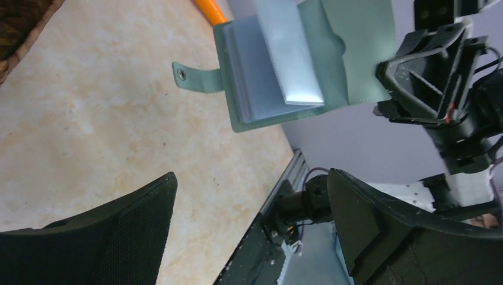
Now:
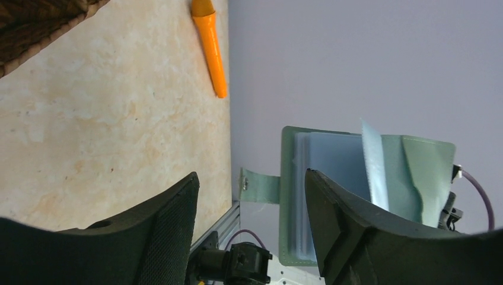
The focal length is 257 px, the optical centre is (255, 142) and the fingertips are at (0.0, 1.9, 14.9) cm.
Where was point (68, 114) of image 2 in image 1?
[104, 104]
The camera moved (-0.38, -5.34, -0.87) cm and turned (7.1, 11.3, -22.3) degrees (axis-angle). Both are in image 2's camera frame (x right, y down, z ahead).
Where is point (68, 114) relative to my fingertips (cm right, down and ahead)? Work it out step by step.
Same point in image 1: (104, 104)
Lens distortion: small
With the camera's turn undone = (104, 104) rotated by (-7.1, -11.3, 22.3) degrees = (57, 61)
Disparity in y = 61 - 114 = -53 px
Pixels from centre = 61 - 142 = -81 px
Depth = (focal length * move down - pixels from centre * move ahead) / disparity = (257 * (-5.34) - (-81) * (-0.87)) / (-53) = (-1372.38 - 70.47) / (-53) = -1442.85 / (-53) = 27.2 cm
Right of the camera ≈ -20.1 cm
Down from the camera ≈ -3.0 cm
From the fingertips = (right, down, depth) - fingertips = (-20.1, -3.0, 27.2) - (0.0, 1.9, 14.9) = (-20.1, -4.9, 12.3) cm
Between the fingers? no
